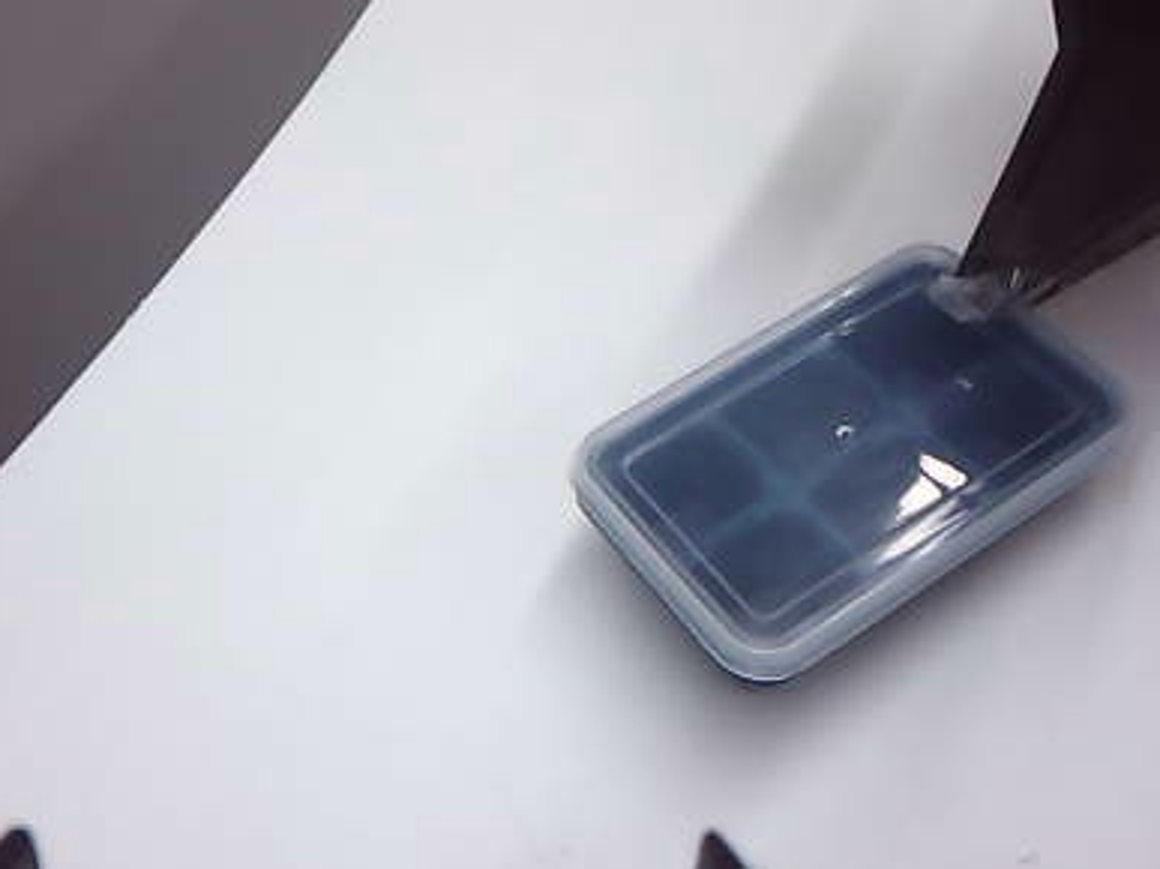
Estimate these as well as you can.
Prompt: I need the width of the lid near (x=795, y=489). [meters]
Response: 0.068 meters

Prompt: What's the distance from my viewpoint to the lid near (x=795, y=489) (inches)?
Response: 11.5 inches

